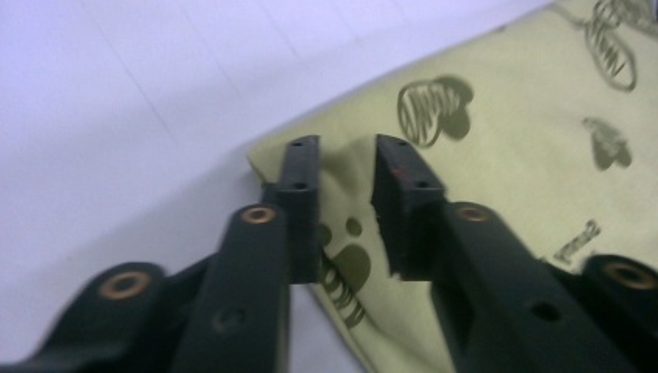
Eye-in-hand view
How far away does the spot at pixel [534, 14] sit from the point where this was shot?

Approximately 171 mm

How far apart are the spot at pixel [256, 52] and the spot at pixel [595, 235] in real space, point to point?

Approximately 163 mm

between the spot at pixel [59, 103] and the spot at pixel [256, 52] which is further from camera

The spot at pixel [256, 52]

